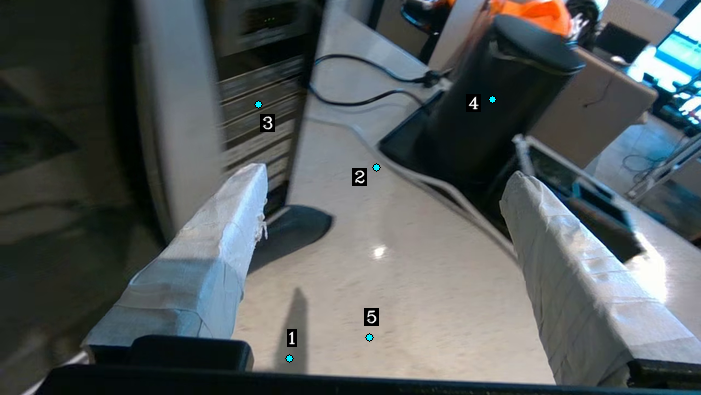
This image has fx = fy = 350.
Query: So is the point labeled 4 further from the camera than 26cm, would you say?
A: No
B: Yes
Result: B: Yes
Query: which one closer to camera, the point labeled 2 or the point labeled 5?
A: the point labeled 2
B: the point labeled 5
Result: B: the point labeled 5
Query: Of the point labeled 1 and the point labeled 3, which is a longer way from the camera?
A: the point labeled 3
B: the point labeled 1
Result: B: the point labeled 1
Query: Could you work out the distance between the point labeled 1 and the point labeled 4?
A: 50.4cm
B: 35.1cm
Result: B: 35.1cm
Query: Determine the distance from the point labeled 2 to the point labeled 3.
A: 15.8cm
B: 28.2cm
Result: B: 28.2cm
